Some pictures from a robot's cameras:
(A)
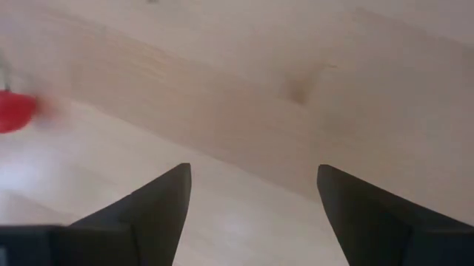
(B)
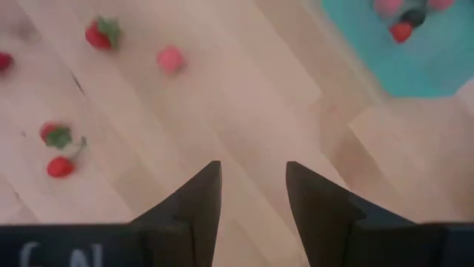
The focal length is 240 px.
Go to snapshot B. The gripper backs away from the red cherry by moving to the left.
